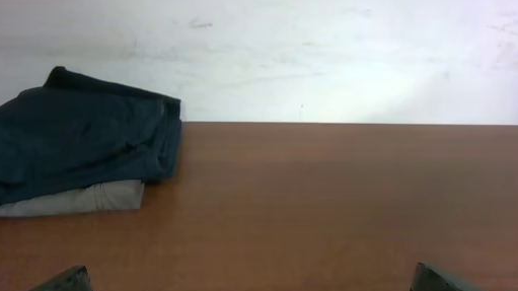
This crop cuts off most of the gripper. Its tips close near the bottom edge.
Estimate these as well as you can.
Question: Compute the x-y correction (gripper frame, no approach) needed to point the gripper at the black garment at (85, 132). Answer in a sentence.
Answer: You'd move 8.9 in left and 3.2 in down.

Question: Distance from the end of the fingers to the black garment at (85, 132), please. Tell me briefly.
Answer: roughly 16.5 in

